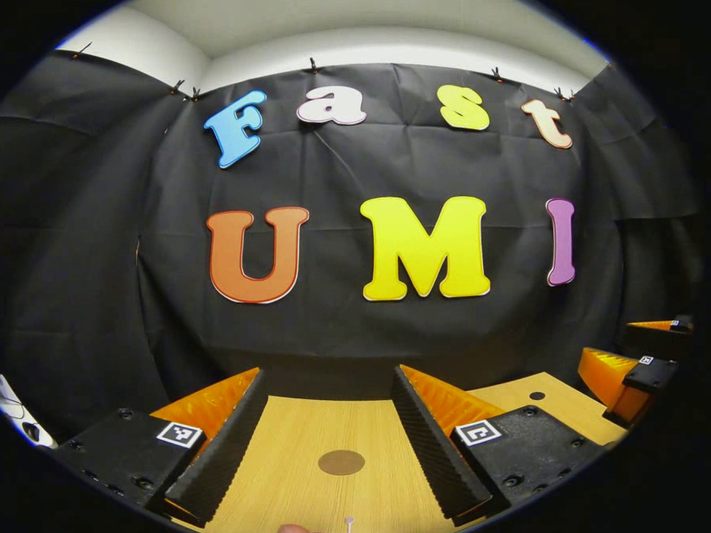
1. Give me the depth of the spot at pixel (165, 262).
about 51.5 cm
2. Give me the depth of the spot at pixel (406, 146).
about 64.0 cm
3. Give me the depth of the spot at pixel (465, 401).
about 9.8 cm
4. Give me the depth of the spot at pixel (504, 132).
about 65.0 cm
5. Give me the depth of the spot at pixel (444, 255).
about 54.7 cm
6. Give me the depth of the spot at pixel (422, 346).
about 52.6 cm
